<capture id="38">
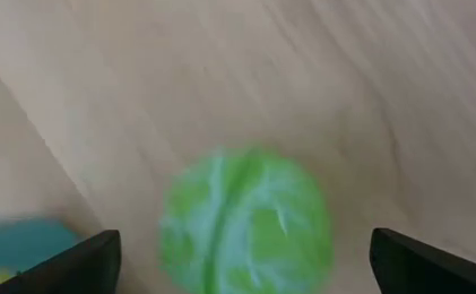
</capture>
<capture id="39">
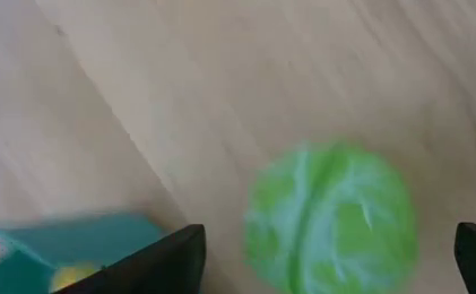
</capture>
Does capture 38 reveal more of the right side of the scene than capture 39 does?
Yes.
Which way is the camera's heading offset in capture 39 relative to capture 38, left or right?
Left.
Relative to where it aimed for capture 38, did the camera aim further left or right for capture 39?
Left.
